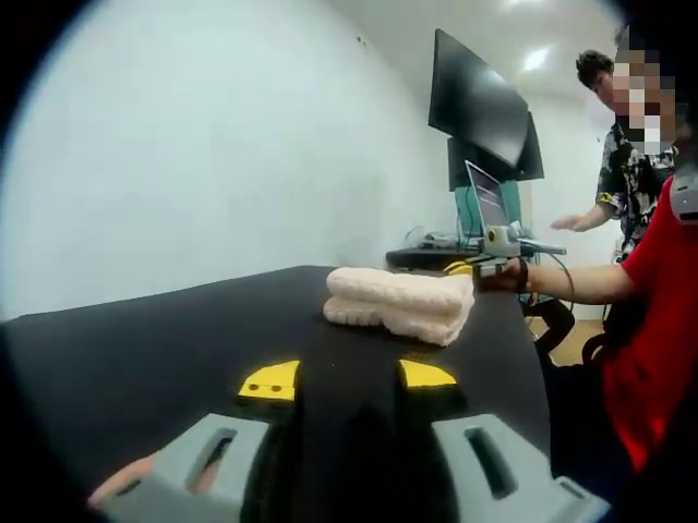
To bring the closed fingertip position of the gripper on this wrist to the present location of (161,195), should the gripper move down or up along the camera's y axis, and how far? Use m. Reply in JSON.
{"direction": "up", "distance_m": 0.221}

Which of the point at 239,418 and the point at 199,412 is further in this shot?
the point at 199,412

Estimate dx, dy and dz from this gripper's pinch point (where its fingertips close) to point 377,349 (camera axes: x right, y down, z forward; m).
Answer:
(0.026, 0.039, 0.102)

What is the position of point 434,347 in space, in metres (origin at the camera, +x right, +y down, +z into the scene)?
(0.085, 0.089, 0.223)

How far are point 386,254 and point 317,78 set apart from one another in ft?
3.46

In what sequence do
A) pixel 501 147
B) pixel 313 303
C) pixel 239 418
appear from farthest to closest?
pixel 501 147 > pixel 313 303 > pixel 239 418

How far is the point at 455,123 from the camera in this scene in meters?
0.54

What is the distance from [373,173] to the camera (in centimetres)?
121.3

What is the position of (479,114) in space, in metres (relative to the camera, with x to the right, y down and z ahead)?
(0.404, -0.480, 0.554)

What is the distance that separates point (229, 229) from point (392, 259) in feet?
3.43

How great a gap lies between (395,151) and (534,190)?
1.17 metres

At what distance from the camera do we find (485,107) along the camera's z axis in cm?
55.1

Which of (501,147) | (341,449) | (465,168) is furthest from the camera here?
(465,168)

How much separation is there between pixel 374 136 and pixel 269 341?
1277mm

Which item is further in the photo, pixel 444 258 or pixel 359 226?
pixel 444 258

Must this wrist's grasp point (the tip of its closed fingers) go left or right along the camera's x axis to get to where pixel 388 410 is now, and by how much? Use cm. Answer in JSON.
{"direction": "right", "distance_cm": 2.6}

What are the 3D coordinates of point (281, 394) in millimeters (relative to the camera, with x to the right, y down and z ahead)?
(-30, 55, 82)

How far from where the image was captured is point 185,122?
42.0cm

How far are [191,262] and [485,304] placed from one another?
69.1cm

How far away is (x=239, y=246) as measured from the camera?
64.1cm

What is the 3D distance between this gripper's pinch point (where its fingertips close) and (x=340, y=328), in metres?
0.16

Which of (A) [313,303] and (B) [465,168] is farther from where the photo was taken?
(B) [465,168]

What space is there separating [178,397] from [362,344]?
0.19 metres

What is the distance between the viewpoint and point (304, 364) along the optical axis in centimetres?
19.6

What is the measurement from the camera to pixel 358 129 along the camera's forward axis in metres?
1.08

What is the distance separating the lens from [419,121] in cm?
172.1

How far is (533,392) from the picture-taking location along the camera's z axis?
0.12 meters
